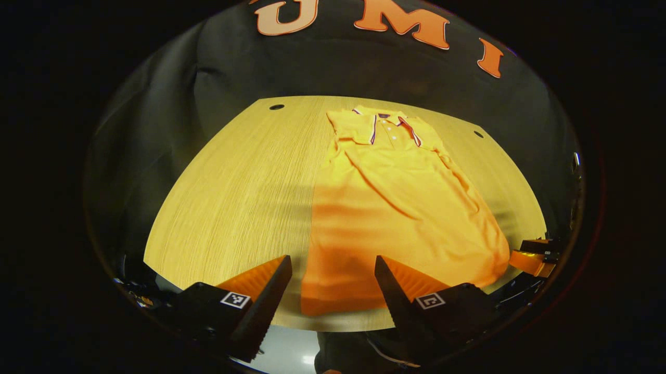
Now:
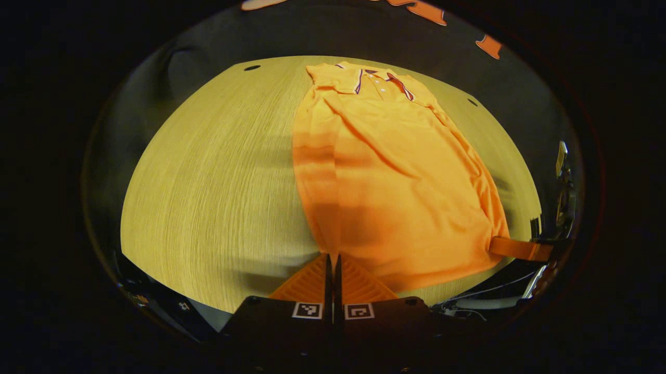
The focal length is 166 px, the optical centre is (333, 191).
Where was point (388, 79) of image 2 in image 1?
[399, 123]
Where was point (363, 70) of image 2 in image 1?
[377, 116]
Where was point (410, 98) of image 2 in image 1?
[418, 144]
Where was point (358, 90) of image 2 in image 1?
[373, 140]
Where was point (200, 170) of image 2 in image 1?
[241, 207]
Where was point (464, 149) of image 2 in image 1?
[464, 189]
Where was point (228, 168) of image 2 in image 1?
[268, 209]
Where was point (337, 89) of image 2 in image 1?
[355, 139]
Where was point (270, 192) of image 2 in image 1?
[304, 231]
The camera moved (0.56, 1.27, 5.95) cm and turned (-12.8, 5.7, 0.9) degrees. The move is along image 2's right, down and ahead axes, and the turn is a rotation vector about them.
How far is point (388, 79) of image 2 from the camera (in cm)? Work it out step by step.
Same point in image 1: (399, 123)
Lens distortion: too large to triangulate
Depth by eye ≈ 31.5 cm
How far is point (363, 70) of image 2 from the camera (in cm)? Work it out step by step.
Same point in image 1: (377, 116)
Lens distortion: too large to triangulate
Depth by eye ≈ 32.3 cm
